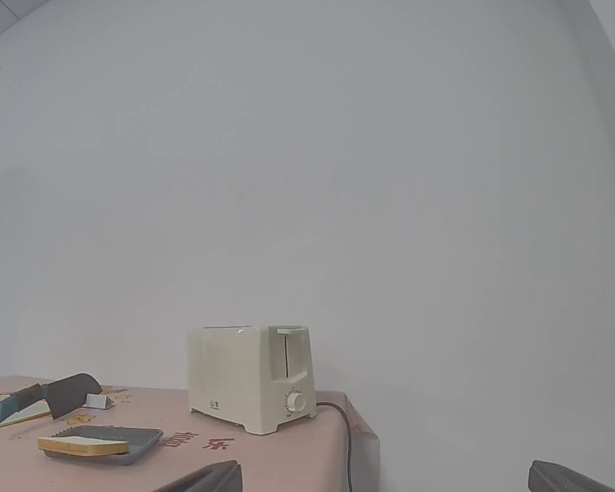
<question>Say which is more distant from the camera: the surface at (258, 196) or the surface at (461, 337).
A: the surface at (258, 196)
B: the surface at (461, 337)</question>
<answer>A</answer>
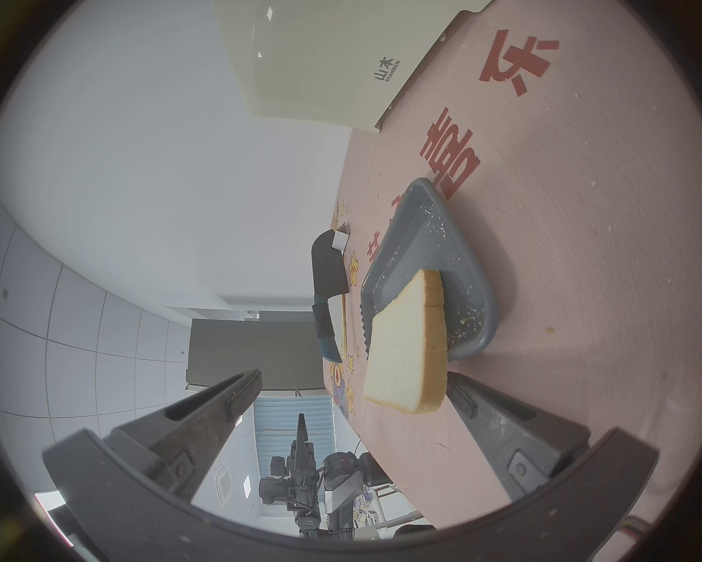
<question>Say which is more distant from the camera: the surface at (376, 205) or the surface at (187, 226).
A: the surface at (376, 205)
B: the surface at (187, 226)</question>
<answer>B</answer>
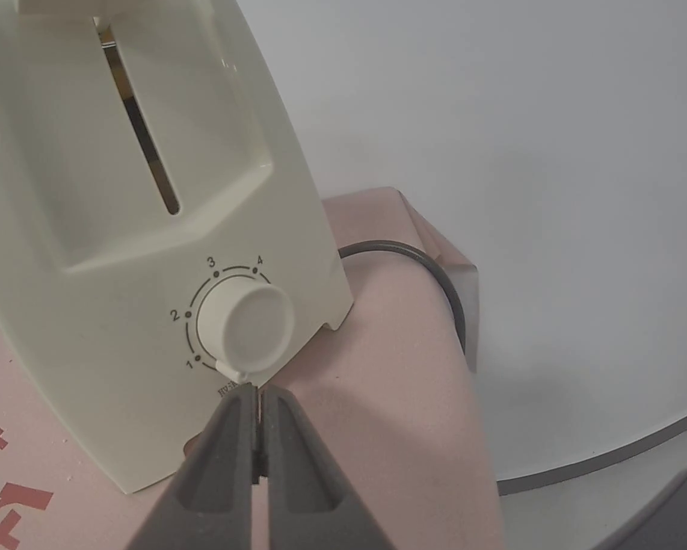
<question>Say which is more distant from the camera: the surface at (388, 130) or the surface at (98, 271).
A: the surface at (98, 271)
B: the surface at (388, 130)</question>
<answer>B</answer>
